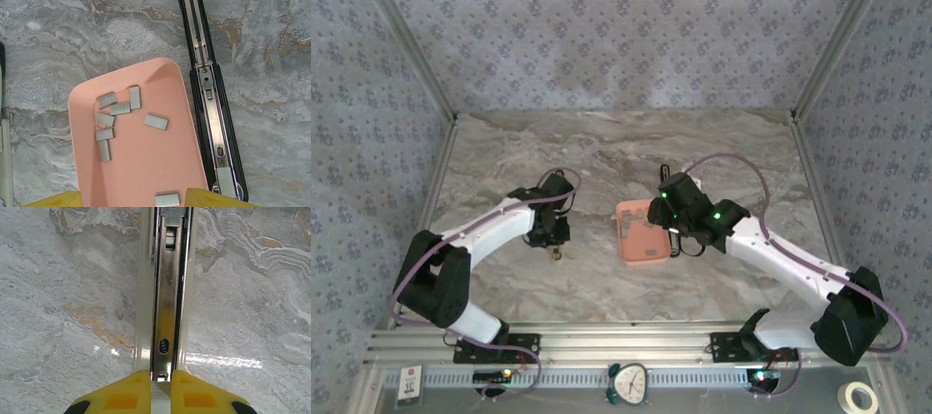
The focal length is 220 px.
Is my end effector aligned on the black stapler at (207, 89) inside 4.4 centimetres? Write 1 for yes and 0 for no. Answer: 0
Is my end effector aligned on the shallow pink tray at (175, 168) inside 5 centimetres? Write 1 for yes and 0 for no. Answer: 0
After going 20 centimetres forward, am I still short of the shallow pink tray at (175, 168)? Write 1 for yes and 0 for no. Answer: 0
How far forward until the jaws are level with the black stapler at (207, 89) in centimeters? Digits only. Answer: 13.6
